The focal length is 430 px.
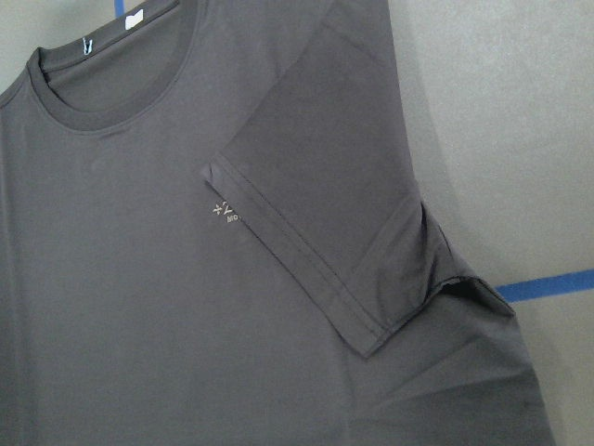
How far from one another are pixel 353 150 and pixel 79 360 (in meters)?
0.276

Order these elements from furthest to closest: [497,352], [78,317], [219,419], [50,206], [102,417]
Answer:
[50,206] > [78,317] > [102,417] > [219,419] > [497,352]

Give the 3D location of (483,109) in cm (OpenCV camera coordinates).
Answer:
(11.0, -6.7, 25.5)

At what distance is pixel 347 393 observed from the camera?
262 mm

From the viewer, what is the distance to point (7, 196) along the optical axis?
1.337 feet

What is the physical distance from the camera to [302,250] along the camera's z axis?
11.24 inches

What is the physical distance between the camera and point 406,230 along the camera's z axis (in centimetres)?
25.9

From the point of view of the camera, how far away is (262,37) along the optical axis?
321 mm

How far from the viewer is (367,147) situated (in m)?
0.278

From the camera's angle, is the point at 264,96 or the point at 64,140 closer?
the point at 264,96

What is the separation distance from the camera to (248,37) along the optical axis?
32.6 centimetres

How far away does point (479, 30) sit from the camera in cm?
26.2

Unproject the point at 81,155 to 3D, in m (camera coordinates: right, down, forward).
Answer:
(-0.191, -0.058, 0.378)

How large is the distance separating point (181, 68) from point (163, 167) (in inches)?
3.24

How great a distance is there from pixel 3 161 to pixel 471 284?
43.4 cm

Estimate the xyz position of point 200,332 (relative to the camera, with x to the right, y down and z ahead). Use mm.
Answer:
(-70, 80, 309)

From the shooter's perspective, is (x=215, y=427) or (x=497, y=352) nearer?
(x=497, y=352)

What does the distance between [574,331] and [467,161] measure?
0.108m

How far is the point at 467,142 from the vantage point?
0.256 meters

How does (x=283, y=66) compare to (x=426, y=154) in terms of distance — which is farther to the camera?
(x=283, y=66)

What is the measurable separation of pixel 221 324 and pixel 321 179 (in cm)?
12.4

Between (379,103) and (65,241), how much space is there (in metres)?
0.287

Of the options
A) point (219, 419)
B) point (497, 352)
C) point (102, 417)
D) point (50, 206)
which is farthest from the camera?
point (50, 206)
